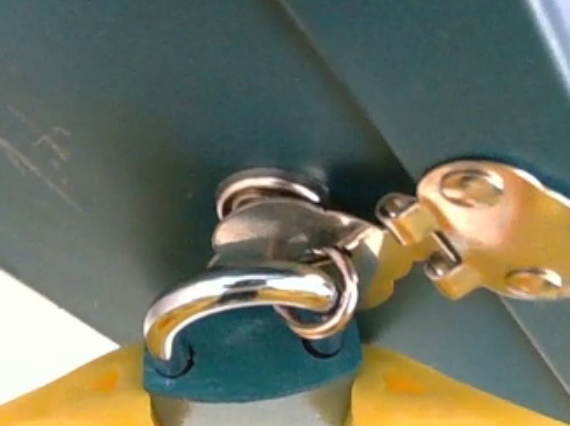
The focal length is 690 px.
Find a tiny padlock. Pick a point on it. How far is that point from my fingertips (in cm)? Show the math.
Where the fingertips would meet: at (254, 389), depth ≈ 9.3 cm
Tiny padlock: at (252, 344), depth ≈ 7.8 cm
Ahead = object depth - fingertip depth = 7.8 - 9.3 = -1.5 cm
Right of the fingertips ≈ 0.0 cm
Down from the fingertips ≈ -1.1 cm
Distance = sqrt(ahead^2 + right^2 + down^2) = sqrt((-1.5)^2 + 0.0^2 + (-1.1)^2) = 1.9 cm
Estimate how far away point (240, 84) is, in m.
0.064
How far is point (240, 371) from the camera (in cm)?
7.5
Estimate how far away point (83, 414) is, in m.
0.072
